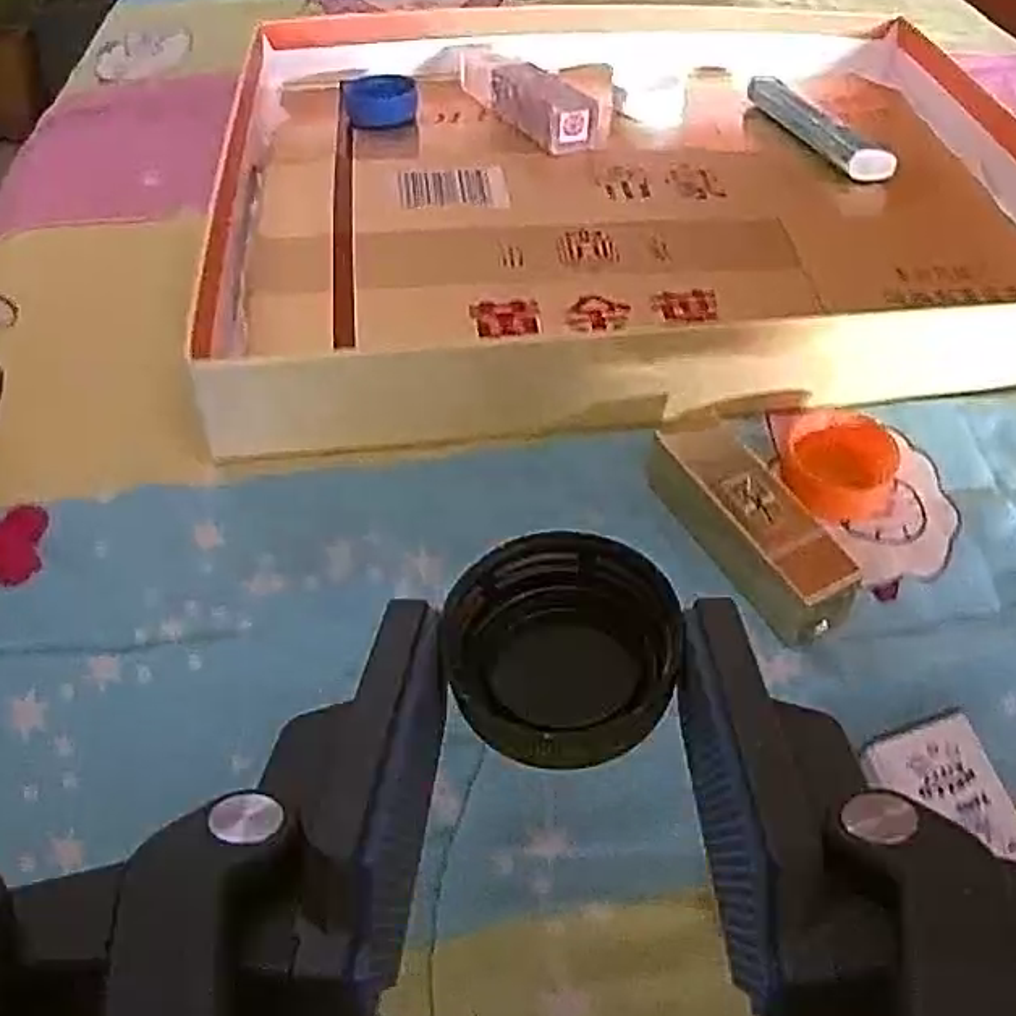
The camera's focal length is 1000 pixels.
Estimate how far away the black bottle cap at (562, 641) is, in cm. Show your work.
Physical size ≈ 3.1 cm
Endpoints: (562, 533), (562, 770)
Size in pixels = 770 - 533 = 237 px
Distance from the camera = focal length × physical size / size in pixels = 1000 × 3.1 / 237 = 13.1 cm
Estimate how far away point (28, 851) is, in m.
0.16
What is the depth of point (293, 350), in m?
0.28
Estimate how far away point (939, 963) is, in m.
0.06
